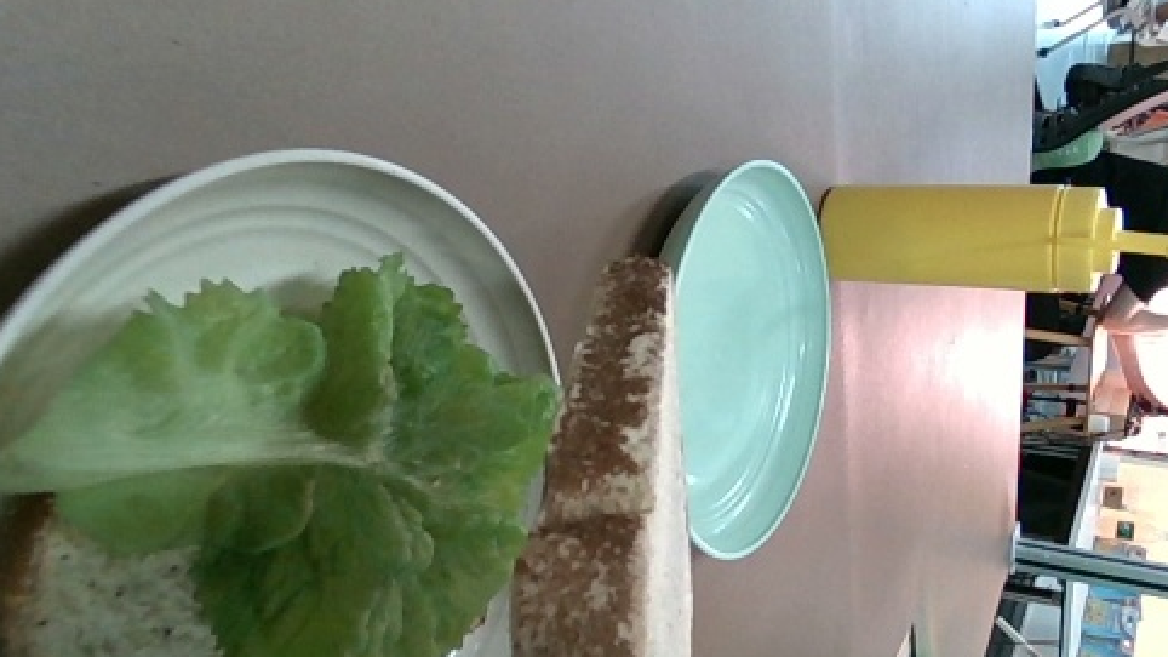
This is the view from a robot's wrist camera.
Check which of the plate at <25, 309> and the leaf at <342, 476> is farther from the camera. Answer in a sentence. Looking at the plate at <25, 309> and the leaf at <342, 476>, the one further back is the leaf.
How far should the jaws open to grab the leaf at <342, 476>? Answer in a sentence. A grasp on the leaf at <342, 476> requires a jaw opening of about 105 millimetres.
